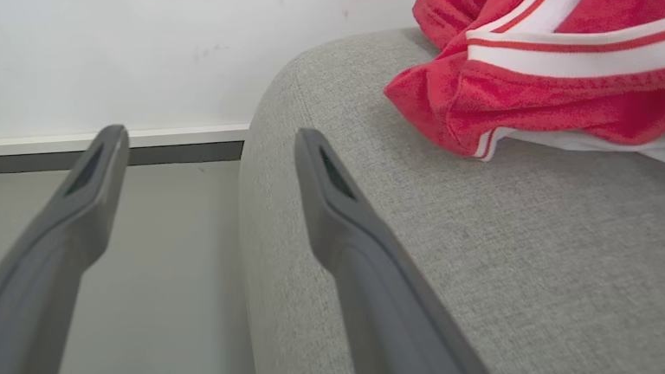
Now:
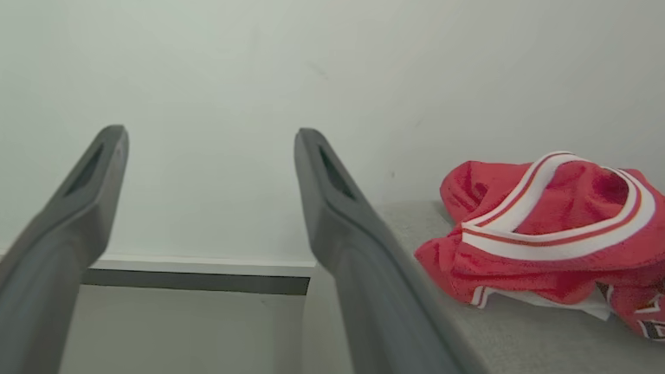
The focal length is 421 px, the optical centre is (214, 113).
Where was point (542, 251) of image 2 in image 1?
[609, 59]
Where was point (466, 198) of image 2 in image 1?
[454, 13]
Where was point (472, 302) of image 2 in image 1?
[475, 154]
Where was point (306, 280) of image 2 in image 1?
[240, 143]
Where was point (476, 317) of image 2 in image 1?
[480, 174]
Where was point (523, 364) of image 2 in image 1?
[562, 244]
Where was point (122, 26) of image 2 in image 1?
out of view
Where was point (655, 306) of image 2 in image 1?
out of view
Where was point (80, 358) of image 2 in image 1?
out of view
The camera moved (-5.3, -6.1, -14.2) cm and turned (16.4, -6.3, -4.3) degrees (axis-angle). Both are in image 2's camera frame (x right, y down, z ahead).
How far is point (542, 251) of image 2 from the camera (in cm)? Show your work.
Match in image 1: (609, 59)
Lens distortion: too large to triangulate
Depth by eye ≈ 27.6 cm
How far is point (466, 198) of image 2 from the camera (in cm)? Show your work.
Match in image 1: (454, 13)
Lens distortion: small
With the camera's turn undone = (454, 13) rotated by (-16.4, 6.3, 4.3) degrees = (517, 154)
Disparity in x = 517 − 466 = 51 px
Pixels from centre = 517 − 214 = 303 px
Depth = (focal length × move right − pixels from centre × move ahead) ÷ disparity = (421 × (-5.3) − 303 × (-14.2)) ÷ 51 = (-2231.3 − (-4302.6)) ÷ 51 = 2071.3 ÷ 51 = 40.6 cm
